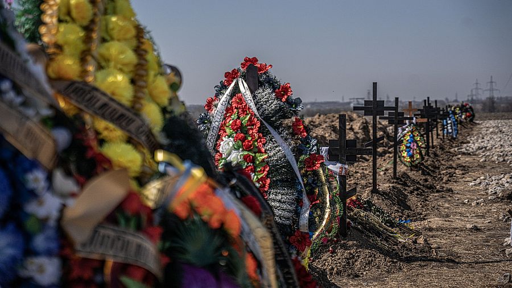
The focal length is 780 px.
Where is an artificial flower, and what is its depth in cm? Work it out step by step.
Pixel: (123, 157)
Edges: (103, 144), (141, 168)
Size in pixels = sqrt((141 - 103)^2 + (168 - 144)^2) = 45 px
Physical size ≈ 12.2 cm
Depth = focal length * physical size / size in pixels = 780 * 12.2 / 45 = 211.5 cm
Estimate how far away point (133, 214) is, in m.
1.930
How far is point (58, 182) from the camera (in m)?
1.840
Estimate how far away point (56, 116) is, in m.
1.920
